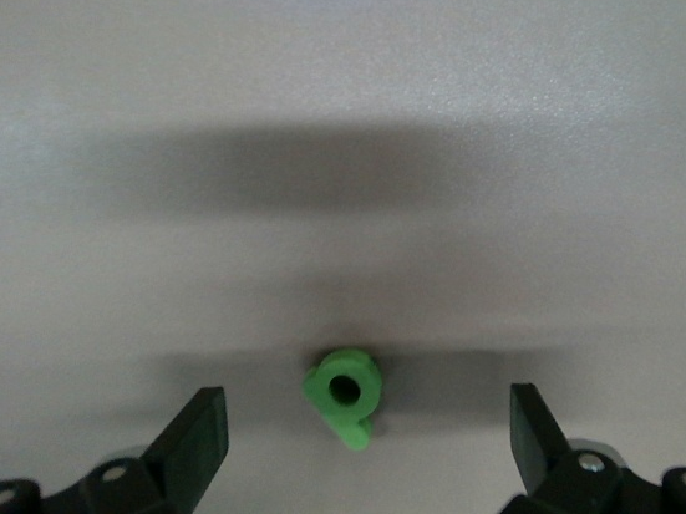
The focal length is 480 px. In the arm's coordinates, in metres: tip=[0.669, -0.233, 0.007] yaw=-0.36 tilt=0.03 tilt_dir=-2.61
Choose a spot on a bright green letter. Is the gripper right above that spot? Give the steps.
Bright green letter: at (343, 393)
Going straight down, the gripper lands at: (369, 392)
Gap right in the picture ≈ -0.009 m
Gap up in the picture ≈ -0.004 m
Picture right, in the arm's axes = (cos(yaw), sin(yaw)) = (cos(-0.36), sin(-0.36)) = (0.936, -0.352)
Picture up, in the arm's axes = (-sin(yaw), cos(yaw)) = (0.352, 0.936)
Move = gap right * picture right + gap up * picture up = -0.009 * (0.936, -0.352) + (-0.004) * (0.352, 0.936) = (-0.010, -0.001) m
Goal = tip + move = (0.669, -0.233) + (-0.010, -0.001) = (0.659, -0.234) m
Distance to move = sqrt((-0.010)^2 + (-0.001)^2) = 0.010 m
Lined up (within 0.02 m)? 0.010 < 0.02, so yes
